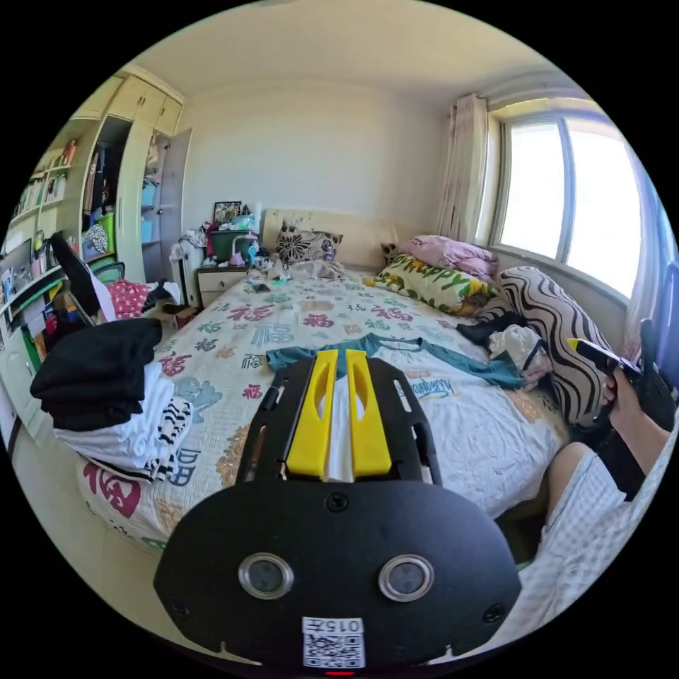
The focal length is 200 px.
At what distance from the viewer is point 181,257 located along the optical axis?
132.8cm

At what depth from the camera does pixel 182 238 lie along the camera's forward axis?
1323mm

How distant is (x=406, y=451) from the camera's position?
0.064m

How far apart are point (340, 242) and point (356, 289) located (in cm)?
85.2

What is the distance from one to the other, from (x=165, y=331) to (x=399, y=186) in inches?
105.97

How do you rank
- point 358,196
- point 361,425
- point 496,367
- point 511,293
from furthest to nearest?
point 358,196
point 511,293
point 496,367
point 361,425

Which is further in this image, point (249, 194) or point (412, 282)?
point (249, 194)

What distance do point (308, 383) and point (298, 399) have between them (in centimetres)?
1.1

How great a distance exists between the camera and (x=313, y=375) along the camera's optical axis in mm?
101

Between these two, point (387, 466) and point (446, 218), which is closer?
point (387, 466)

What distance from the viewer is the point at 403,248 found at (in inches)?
64.99

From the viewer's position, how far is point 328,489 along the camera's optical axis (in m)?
0.049

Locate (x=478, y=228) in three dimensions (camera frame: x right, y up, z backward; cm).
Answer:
(118.9, 102.2, -129.6)

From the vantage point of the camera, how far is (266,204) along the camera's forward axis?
5.449ft

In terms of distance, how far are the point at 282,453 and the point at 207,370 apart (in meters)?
0.498

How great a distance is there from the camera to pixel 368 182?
1.663 meters

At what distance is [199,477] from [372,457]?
320 millimetres

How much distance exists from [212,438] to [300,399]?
33.0 centimetres

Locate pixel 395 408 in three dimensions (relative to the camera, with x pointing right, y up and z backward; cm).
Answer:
(2.3, -2.7, -8.1)

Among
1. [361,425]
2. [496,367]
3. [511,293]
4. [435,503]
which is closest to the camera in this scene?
[435,503]

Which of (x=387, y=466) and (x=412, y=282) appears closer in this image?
(x=387, y=466)

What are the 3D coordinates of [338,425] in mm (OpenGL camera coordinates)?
(-5, -149, -358)

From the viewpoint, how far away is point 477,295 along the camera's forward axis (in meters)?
1.079
